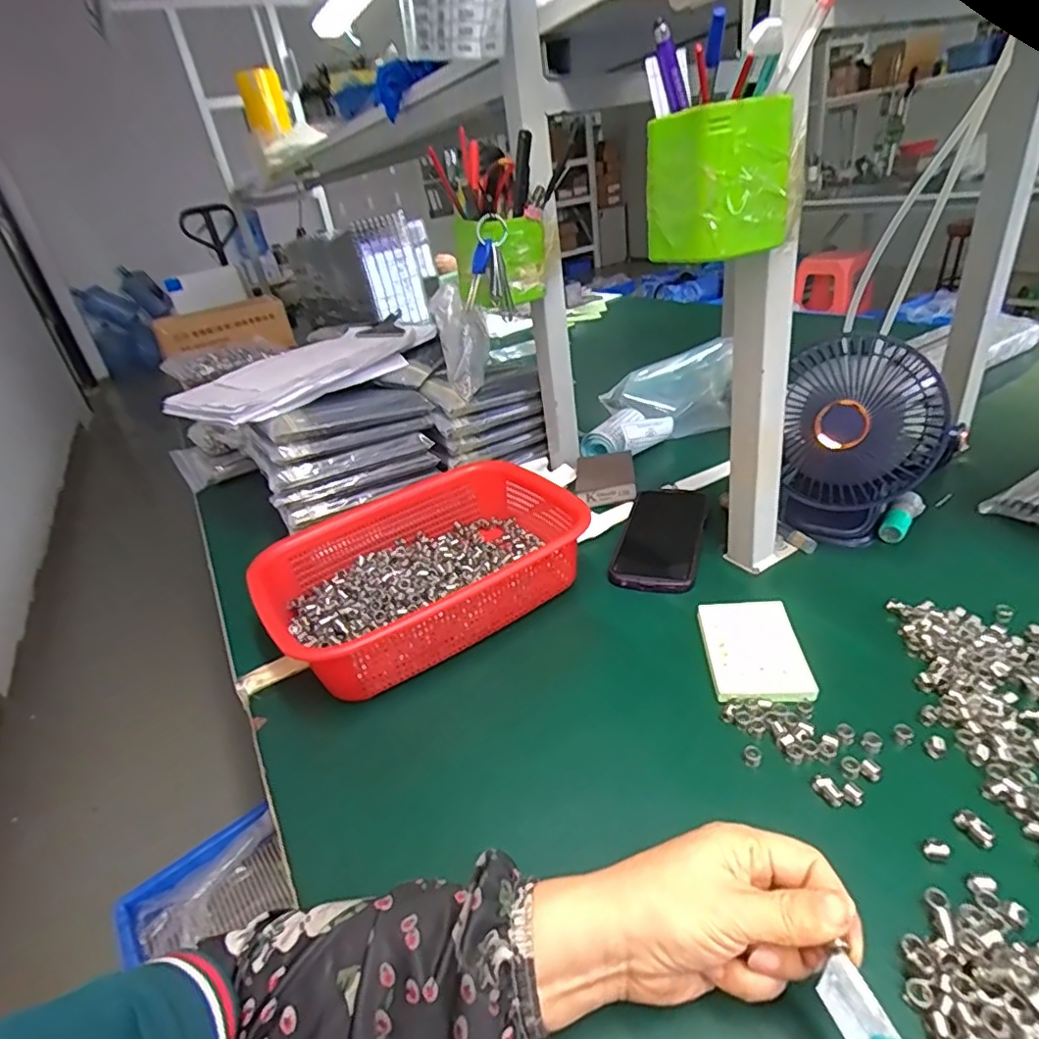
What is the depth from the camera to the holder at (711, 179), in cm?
37.7
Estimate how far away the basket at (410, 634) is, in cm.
56.0
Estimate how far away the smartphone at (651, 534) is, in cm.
60.0
